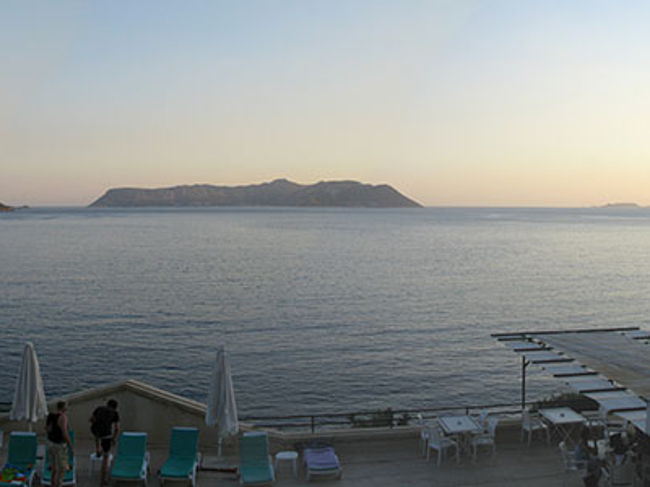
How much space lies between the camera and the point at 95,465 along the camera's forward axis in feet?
35.8

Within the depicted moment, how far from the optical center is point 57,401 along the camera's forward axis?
1145 cm

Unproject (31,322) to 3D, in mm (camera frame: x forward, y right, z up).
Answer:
(43241, -19558, -5285)

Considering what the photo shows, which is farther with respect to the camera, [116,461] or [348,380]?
[348,380]

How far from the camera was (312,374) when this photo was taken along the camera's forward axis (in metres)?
32.5

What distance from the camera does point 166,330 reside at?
41441 millimetres

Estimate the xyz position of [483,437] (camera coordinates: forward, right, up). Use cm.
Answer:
(1242, 278, -346)

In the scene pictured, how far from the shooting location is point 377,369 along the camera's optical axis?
33898 mm

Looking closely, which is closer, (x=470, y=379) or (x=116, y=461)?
(x=116, y=461)

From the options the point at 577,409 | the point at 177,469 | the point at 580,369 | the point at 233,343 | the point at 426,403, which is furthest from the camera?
the point at 233,343

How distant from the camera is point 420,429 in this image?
12850mm

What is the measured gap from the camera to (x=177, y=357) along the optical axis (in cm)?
3484

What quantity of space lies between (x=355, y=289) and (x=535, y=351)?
46.9 m

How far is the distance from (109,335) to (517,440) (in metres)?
31.4

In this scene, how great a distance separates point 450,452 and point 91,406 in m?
6.59

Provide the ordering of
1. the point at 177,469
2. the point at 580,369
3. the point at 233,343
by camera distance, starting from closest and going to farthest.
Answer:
the point at 177,469 < the point at 580,369 < the point at 233,343

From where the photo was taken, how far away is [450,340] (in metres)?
41.1

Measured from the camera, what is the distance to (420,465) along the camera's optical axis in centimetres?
1186

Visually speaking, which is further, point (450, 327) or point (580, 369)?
point (450, 327)

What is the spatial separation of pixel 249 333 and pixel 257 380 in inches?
399

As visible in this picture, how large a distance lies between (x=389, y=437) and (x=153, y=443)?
4.36 meters

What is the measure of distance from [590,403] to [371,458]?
29.6 ft

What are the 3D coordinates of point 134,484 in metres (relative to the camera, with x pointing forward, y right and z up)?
(10.54, -3.05, -3.87)
